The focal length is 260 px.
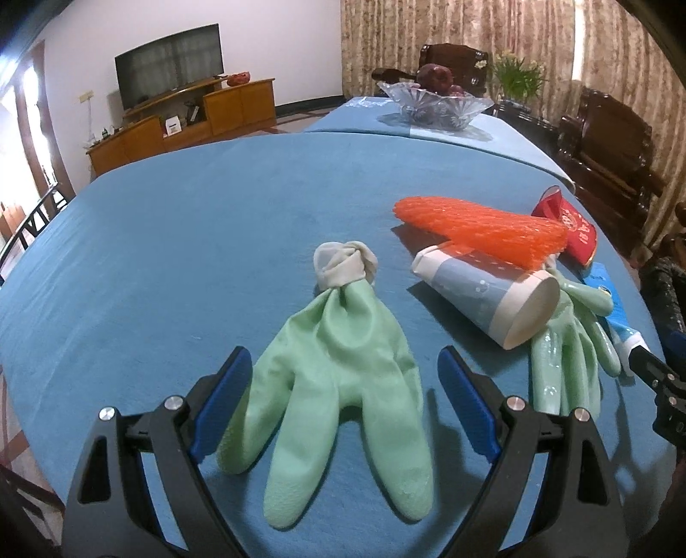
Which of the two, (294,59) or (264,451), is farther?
(294,59)

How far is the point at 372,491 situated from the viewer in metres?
0.091

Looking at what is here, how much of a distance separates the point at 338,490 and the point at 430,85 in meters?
0.659

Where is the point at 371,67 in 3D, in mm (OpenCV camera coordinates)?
(349, -2798, 2585)

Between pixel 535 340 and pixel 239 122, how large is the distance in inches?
119.79

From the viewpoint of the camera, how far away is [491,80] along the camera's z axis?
5.307 ft

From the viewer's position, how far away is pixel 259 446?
0.098m

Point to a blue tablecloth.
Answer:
(171, 240)

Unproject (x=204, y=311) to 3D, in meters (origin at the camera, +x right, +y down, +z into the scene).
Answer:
(-0.099, 0.021, 0.166)

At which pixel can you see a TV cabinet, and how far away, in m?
(184, 120), 2.022 m

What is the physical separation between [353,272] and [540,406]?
12.8 cm

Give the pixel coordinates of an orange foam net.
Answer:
(479, 227)

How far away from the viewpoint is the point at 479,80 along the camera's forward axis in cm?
162.9

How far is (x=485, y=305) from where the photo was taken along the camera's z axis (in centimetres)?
12.7

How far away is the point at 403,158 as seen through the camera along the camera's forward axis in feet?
1.111

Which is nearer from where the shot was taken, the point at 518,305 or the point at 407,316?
the point at 518,305

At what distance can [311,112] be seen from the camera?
9.635 feet

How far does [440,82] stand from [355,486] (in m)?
0.653

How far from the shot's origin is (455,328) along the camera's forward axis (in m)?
0.152

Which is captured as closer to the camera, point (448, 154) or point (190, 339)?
point (190, 339)

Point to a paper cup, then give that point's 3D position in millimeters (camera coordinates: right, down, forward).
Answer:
[484,292], at (75, 6, 128)

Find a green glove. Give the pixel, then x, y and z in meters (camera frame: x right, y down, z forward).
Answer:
(338, 377), at (-0.003, 0.042, 0.111)
